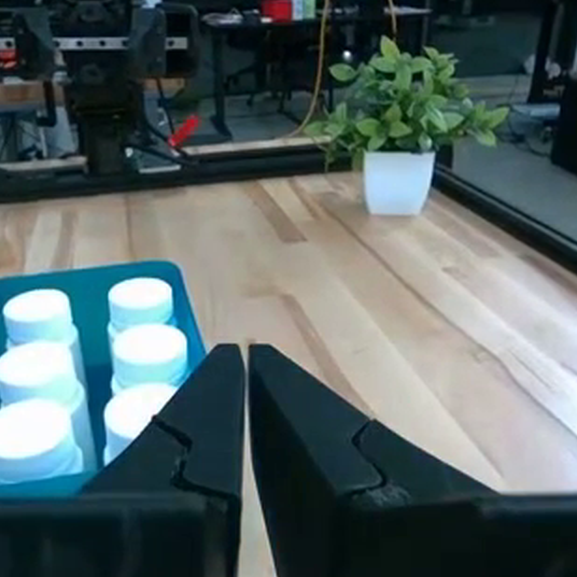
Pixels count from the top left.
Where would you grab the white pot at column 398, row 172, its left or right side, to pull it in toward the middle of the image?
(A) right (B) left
(B) left
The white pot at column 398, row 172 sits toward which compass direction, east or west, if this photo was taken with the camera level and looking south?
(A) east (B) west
(B) west
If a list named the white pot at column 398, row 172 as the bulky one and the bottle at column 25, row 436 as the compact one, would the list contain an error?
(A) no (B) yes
(A) no
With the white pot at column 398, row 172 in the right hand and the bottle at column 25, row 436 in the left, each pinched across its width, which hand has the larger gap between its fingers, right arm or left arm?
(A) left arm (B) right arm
(B) right arm
